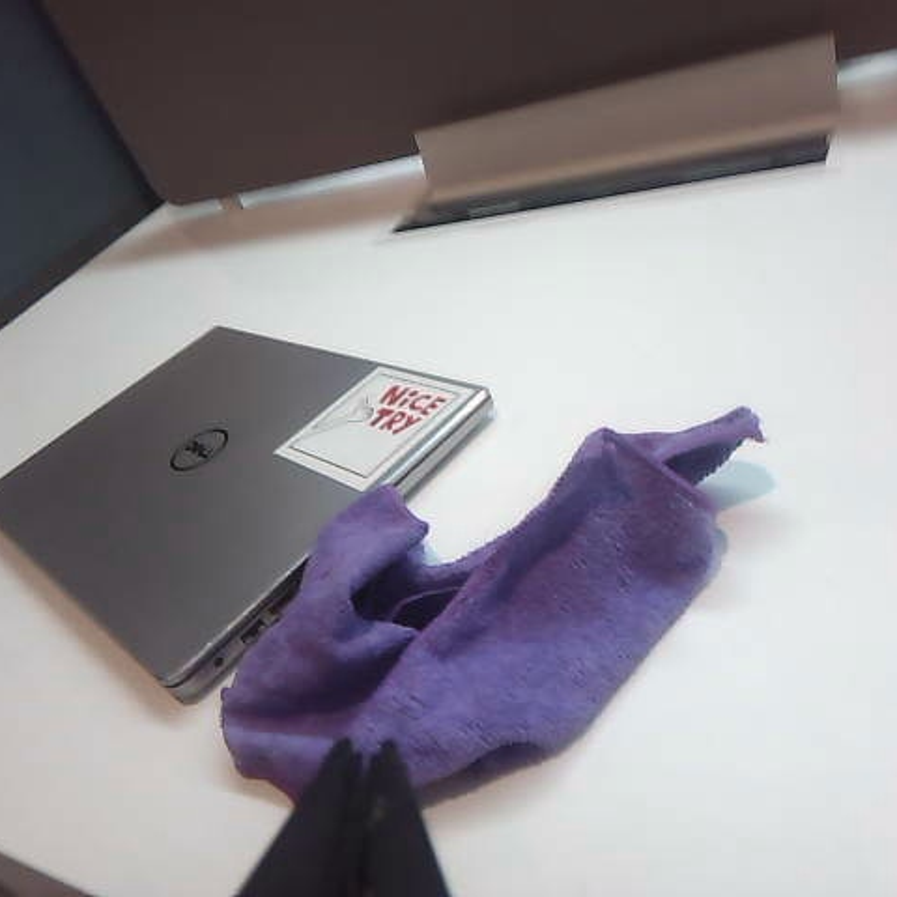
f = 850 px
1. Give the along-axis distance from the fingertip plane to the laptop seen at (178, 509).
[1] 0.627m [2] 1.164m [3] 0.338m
3
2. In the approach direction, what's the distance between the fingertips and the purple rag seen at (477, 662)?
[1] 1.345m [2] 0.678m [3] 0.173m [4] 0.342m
3
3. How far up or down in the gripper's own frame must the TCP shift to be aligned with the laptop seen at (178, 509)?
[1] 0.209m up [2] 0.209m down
2
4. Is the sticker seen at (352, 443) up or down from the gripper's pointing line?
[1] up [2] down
2
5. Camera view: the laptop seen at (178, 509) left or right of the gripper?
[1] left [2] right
1
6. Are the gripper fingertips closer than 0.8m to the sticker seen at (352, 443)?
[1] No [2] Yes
2
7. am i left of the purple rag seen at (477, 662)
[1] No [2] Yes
2
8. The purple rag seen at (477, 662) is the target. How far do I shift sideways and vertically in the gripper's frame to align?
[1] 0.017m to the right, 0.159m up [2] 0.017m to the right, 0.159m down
2
